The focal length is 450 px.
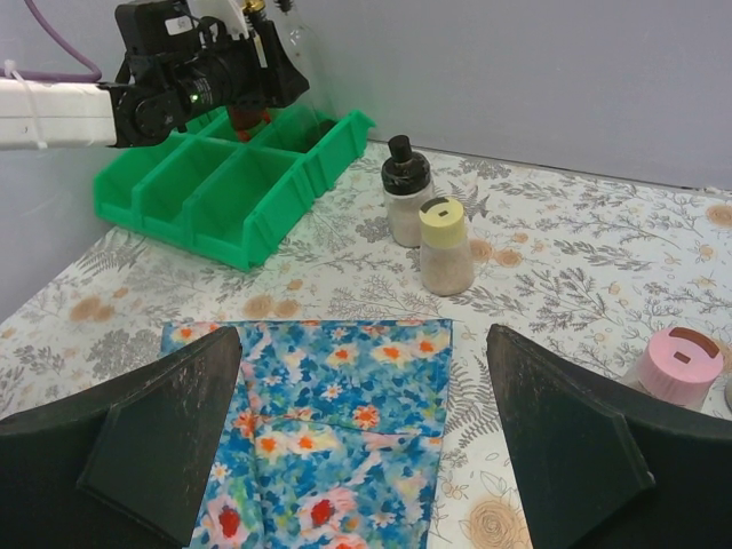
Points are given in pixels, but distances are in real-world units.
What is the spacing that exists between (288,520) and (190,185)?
0.565 meters

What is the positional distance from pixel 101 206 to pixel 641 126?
818 mm

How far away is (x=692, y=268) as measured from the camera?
487mm

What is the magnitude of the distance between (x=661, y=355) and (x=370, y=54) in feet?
1.890

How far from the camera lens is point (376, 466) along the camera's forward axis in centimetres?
40.1

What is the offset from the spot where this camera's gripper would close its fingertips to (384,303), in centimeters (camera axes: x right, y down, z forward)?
(2.3, 1.0, 39.3)

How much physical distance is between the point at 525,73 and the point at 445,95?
0.123 meters

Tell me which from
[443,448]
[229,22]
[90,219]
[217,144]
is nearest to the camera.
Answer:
[443,448]

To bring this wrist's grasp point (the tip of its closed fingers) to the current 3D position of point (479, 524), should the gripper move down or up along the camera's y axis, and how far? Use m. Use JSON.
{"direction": "down", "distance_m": 0.185}

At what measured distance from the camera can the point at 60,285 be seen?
0.700 meters

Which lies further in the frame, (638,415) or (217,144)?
(217,144)

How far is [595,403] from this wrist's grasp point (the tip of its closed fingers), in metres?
0.080

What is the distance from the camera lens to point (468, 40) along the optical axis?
595mm

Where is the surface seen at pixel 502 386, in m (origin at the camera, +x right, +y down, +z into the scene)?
(0.040, 0.031, 0.133)

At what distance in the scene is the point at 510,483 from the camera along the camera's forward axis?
386 millimetres

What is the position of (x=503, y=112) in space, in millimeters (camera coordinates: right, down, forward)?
(198, -241, 644)

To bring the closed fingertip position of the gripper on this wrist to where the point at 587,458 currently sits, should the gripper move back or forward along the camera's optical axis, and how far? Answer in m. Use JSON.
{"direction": "back", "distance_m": 0.067}

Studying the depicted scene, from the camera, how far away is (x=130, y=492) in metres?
0.080

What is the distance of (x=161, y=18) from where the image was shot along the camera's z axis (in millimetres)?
429

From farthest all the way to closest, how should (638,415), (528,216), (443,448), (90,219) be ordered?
(90,219)
(528,216)
(443,448)
(638,415)

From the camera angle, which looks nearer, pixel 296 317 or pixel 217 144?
pixel 296 317

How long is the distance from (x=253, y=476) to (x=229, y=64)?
44.3 centimetres

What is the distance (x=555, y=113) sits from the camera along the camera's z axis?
0.608 metres

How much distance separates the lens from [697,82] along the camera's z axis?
1.646ft

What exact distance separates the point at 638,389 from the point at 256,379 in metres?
0.363

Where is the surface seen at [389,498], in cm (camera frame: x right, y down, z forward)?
(2.0, 18.7, 38.2)

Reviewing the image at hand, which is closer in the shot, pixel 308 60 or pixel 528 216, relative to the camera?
pixel 528 216
